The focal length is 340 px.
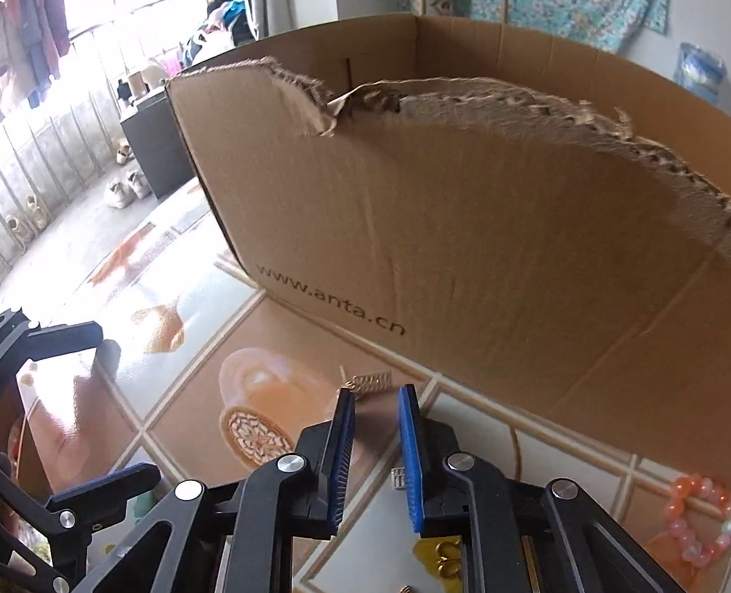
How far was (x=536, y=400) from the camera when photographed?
0.114 m

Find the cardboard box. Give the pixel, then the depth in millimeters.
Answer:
(479, 243), 80 millimeters

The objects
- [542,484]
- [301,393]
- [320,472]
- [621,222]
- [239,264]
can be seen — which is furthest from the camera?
[239,264]

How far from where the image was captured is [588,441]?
0.109 meters

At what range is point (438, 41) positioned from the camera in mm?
207

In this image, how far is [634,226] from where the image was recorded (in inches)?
2.02

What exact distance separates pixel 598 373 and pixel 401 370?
79mm

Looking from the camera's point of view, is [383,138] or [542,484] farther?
[542,484]

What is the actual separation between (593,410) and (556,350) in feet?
0.119

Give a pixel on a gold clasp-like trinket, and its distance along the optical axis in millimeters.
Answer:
(448, 554), 90 millimeters

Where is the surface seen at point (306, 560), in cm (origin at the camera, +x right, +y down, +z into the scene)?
(-2.2, 9.3, 9.2)

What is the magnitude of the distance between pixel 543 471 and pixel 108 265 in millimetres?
300

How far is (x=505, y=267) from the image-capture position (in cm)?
8.1

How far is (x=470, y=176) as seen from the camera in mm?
68

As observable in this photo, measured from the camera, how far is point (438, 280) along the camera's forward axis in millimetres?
99

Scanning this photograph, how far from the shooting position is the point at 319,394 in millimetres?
134

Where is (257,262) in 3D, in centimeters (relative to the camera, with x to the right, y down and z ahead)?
(-5.2, -1.7, 15.5)

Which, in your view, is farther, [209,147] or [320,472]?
[209,147]

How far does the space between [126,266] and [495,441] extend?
252mm
